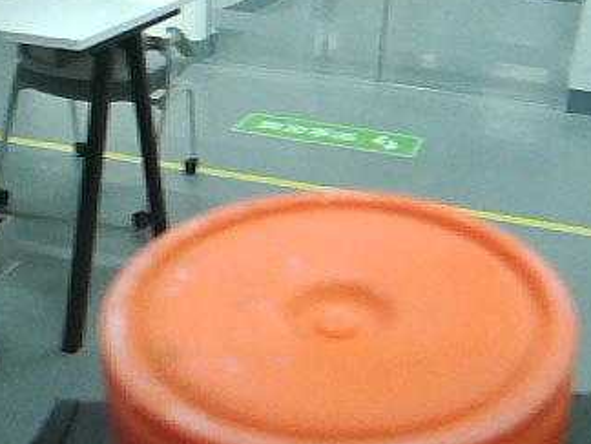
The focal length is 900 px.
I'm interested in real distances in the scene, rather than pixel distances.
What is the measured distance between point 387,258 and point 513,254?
14 millimetres

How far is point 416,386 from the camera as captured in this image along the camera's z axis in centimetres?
7.4

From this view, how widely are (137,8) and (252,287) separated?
208.4cm

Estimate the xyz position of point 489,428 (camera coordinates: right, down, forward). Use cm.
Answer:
(1.5, 1.6, 7.1)

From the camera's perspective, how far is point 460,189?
10.290ft

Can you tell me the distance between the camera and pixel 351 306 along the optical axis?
8.3 cm

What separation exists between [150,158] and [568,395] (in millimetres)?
2323

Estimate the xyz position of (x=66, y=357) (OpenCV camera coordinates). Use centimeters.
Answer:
(-51.4, 30.3, 206.1)

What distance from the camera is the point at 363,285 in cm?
8.5

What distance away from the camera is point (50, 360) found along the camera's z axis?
2.043 meters

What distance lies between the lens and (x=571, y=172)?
11.037 feet

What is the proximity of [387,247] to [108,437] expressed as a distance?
0.116 ft

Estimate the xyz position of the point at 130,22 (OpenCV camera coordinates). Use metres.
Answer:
(-0.353, -0.427, 1.949)

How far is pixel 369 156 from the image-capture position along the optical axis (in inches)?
134.42

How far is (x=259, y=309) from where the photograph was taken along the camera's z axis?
3.25 inches

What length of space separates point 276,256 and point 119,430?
2.2 centimetres

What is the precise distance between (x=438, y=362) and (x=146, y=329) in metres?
0.026

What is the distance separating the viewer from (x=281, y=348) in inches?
3.09
